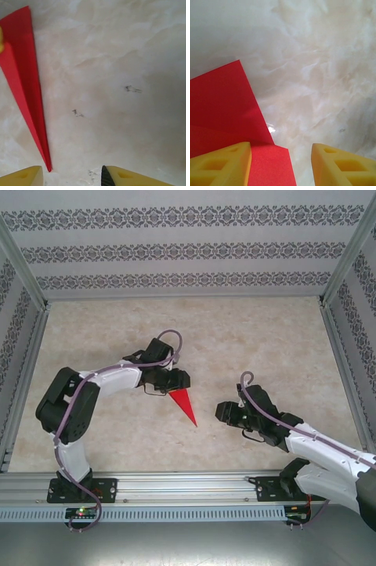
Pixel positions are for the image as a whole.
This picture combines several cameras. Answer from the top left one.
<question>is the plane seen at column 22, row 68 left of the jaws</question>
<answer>Yes.</answer>
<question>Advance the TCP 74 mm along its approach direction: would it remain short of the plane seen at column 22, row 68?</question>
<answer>Yes.</answer>
